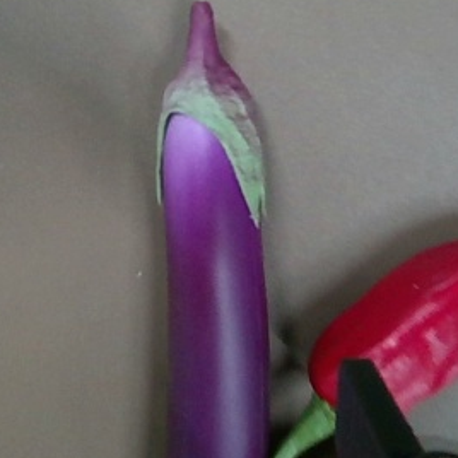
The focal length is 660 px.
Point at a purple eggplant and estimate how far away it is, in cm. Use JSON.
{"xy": [211, 154], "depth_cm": 22.4}
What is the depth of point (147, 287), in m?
0.267
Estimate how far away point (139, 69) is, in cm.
25.5
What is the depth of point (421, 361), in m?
0.223
